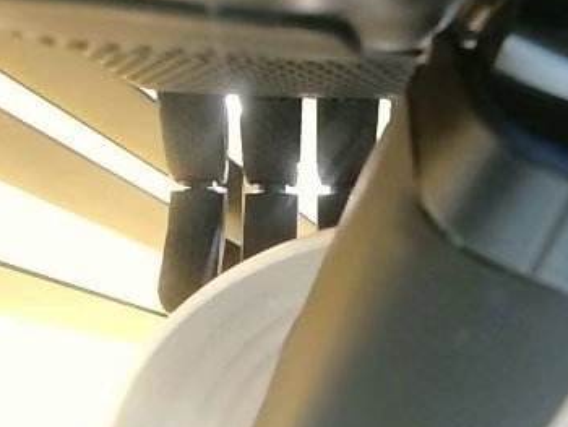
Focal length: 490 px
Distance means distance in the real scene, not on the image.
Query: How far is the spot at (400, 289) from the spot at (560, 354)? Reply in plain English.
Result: Straight line: 0.9 in.
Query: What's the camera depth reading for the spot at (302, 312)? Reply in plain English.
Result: Maybe 3.0 in.
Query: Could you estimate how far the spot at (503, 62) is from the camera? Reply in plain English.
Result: I'd estimate 2.1 in.
